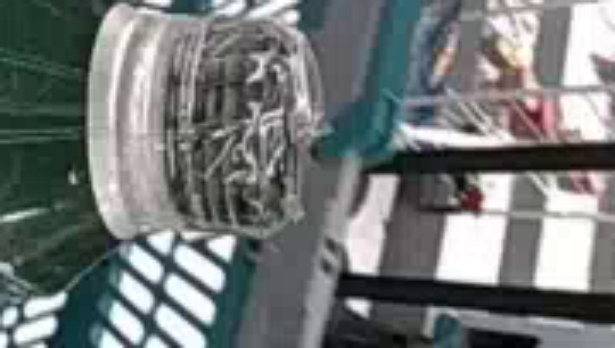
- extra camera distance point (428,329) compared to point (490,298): 0.50 meters
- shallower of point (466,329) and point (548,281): Point (466,329)
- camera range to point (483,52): 1.94 meters
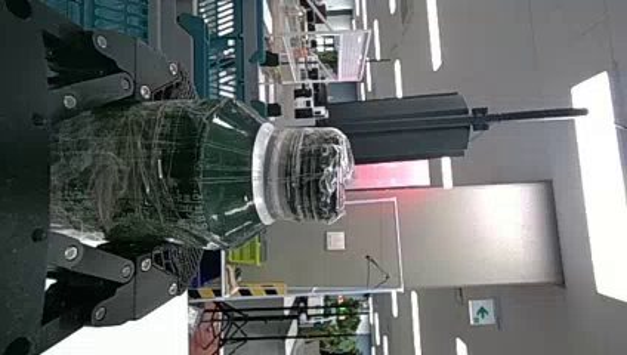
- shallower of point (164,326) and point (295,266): Point (164,326)
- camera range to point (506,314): 2.84 meters
